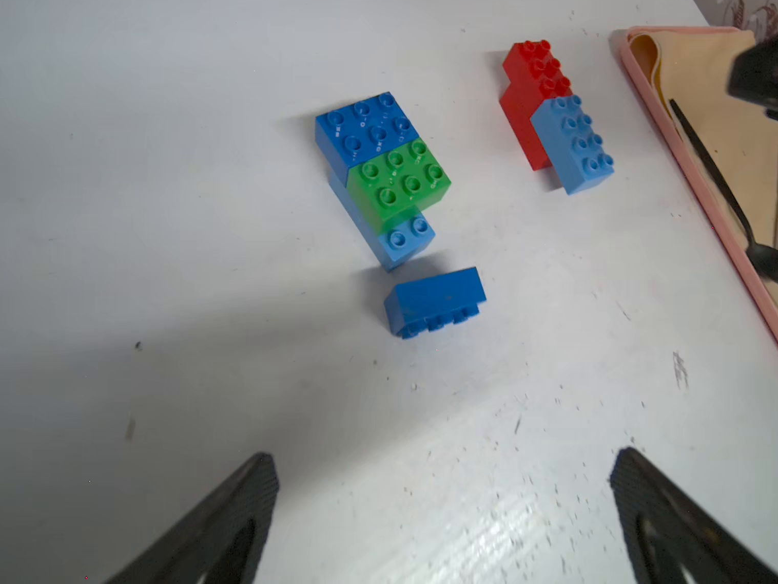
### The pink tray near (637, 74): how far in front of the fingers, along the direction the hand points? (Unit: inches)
13.1 in.

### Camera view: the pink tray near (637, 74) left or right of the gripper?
Right.

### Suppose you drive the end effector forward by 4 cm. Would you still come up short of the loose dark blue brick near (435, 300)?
Yes.

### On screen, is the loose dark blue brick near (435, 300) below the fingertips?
No.

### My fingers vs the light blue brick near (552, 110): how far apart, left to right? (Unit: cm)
Right 7.9 cm.

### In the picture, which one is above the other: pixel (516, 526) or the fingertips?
The fingertips.

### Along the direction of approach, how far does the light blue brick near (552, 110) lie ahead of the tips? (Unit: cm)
20.3 cm.

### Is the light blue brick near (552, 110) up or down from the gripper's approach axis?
Up.

